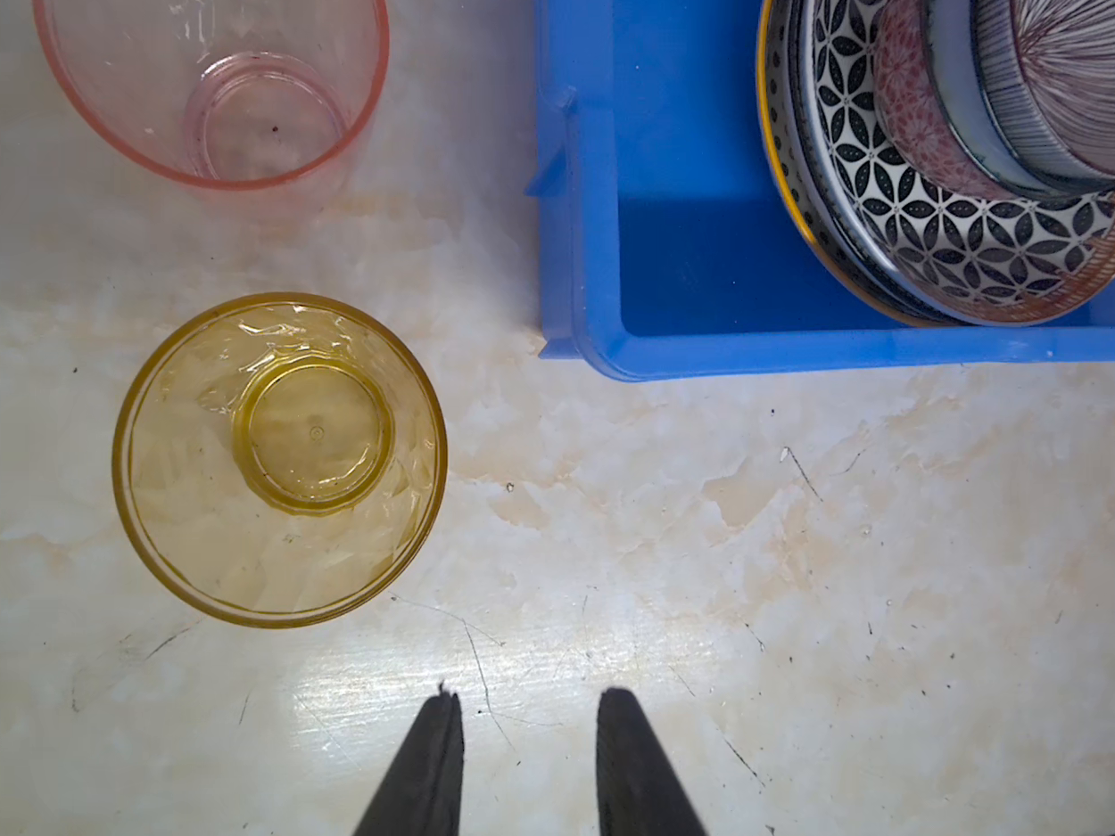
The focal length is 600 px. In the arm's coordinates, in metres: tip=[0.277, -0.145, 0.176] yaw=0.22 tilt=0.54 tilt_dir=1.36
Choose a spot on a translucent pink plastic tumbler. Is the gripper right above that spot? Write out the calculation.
Translucent pink plastic tumbler: pixel (243, 61)
Going straight down, the gripper lands at: (423, 528)
Gap right in the picture ≈ -0.070 m
Gap up in the picture ≈ 0.176 m
Picture right, in the arm's axes = (cos(yaw), sin(yaw)) = (cos(0.22), sin(0.22)) = (0.976, 0.218)
Picture up, in the arm's axes = (-sin(yaw), cos(yaw)) = (-0.218, 0.976)
Move = gap right · picture right + gap up · picture up = -0.070 · (0.976, 0.218) + 0.176 · (-0.218, 0.976) = (-0.107, 0.157) m
Target = tip + move = (0.277, -0.145) + (-0.107, 0.157) = (0.170, 0.012) m
Length of the move = √((-0.107)² + 0.157²) = 0.190 m
Lined up (within 0.02 m)? 0.190 ≥ 0.02, so no
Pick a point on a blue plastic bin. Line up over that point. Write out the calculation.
Blue plastic bin: pixel (642, 206)
Going straight down, the gripper lands at: (423, 528)
Gap right in the picture ≈ 0.099 m
Gap up in the picture ≈ 0.135 m
Picture right, in the arm's axes = (cos(yaw), sin(yaw)) = (cos(0.22), sin(0.22)) = (0.976, 0.218)
Picture up, in the arm's axes = (-sin(yaw), cos(yaw)) = (-0.218, 0.976)
Move = gap right · picture right + gap up · picture up = 0.099 · (0.976, 0.218) + 0.135 · (-0.218, 0.976) = (0.067, 0.153) m
Target = tip + move = (0.277, -0.145) + (0.067, 0.153) = (0.344, 0.008) m
Length of the move = √(0.067² + 0.153²) = 0.167 m
Lined up before moving (within 0.02 m)? 0.167 ≥ 0.02, so no
